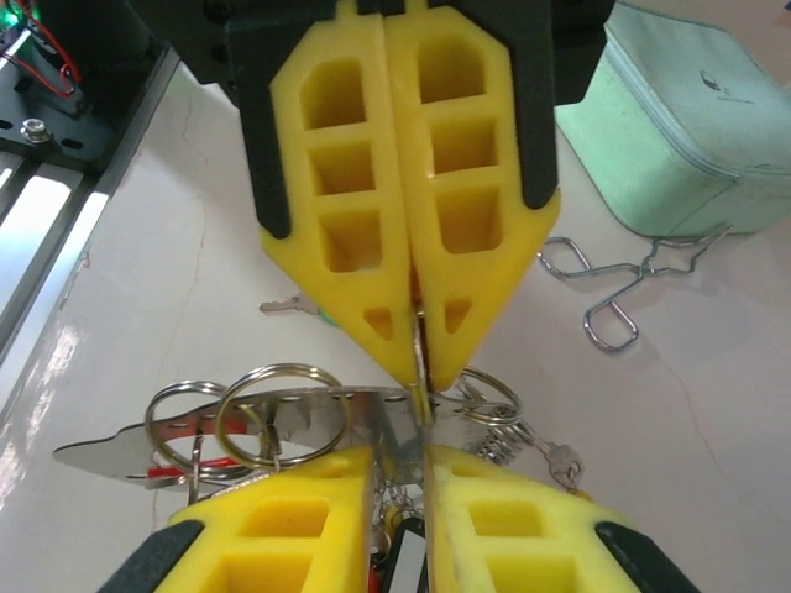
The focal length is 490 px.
> How far would my fingertips travel in a straight line to get to the key @ 294,302? Reply in plain English.
Measured at the fingertips, my distance to the key @ 294,302 is 0.200 metres.
